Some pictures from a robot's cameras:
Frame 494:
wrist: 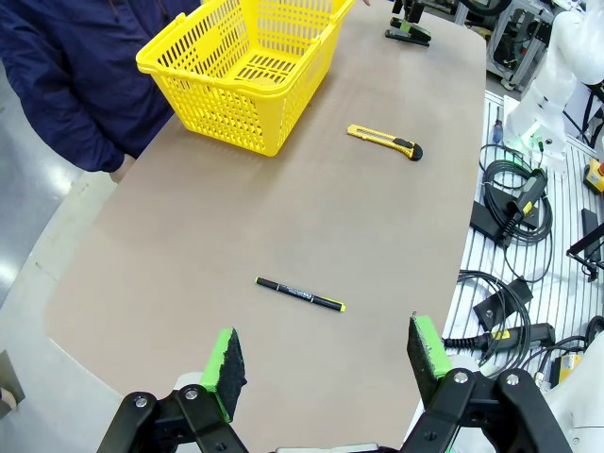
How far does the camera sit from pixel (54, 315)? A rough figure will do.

0.45 meters

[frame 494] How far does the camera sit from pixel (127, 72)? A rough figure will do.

0.60 meters

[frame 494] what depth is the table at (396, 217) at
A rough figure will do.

0.54 meters

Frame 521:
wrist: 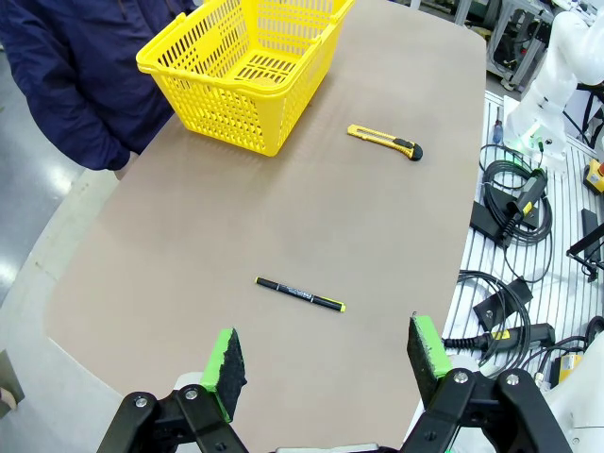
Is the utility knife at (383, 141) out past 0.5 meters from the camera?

yes

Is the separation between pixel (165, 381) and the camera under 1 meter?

yes

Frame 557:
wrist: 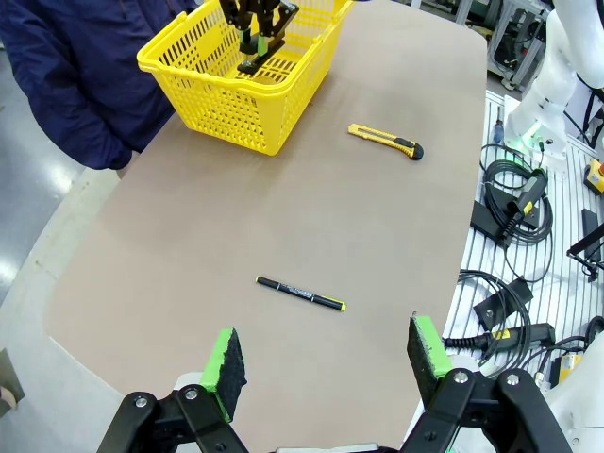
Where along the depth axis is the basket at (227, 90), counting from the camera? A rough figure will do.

0.43 meters

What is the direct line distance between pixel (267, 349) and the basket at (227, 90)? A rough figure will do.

0.36 meters

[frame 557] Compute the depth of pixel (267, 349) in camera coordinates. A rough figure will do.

0.45 meters

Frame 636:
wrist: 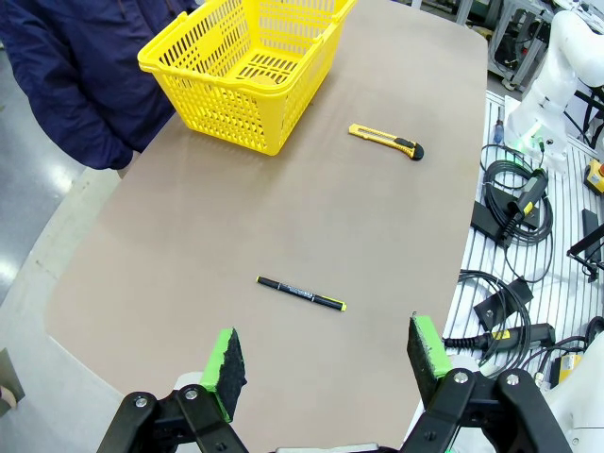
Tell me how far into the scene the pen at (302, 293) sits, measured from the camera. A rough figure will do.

0.48 meters

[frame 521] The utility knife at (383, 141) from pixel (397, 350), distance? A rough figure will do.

0.37 meters

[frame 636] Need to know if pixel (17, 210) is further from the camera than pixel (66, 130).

yes

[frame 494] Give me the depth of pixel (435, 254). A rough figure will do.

0.52 meters

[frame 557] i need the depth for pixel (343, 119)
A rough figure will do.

0.63 meters

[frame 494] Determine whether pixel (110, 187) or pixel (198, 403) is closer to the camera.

pixel (198, 403)

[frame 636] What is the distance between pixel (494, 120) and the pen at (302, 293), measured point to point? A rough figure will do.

0.78 meters

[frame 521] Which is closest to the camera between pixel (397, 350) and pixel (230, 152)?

pixel (397, 350)

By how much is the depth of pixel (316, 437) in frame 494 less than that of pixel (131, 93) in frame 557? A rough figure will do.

0.24 meters

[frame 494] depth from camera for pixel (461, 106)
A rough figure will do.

0.67 meters

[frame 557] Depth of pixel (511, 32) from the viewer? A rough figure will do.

1.87 meters

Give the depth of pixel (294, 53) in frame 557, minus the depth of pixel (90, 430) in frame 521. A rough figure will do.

-0.40 meters

